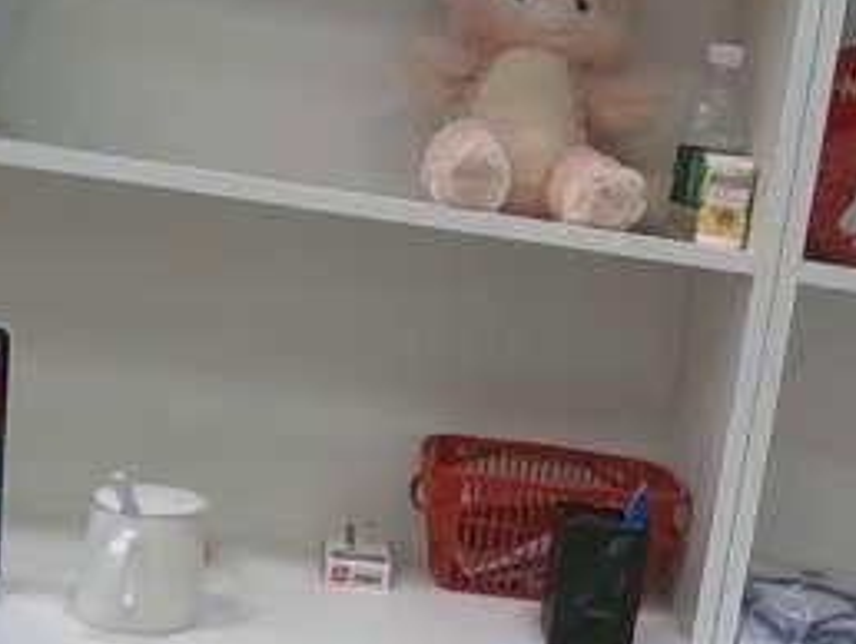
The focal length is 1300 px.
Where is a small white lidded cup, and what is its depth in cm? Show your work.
Position in the image: (147, 556)
Edge pixels: (132, 633), (157, 482)
Apparent size = √((157 − 132)² + (633 − 482)²) = 153 px
Physical size ≈ 11.7 cm
Depth = focal length × physical size ÷ apparent size = 1300 × 11.7 ÷ 153 = 99.4 cm
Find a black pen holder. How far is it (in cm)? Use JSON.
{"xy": [595, 575], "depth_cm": 107.1}
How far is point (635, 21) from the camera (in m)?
1.24
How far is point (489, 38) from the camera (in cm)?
118.6
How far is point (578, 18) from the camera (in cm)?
118.0
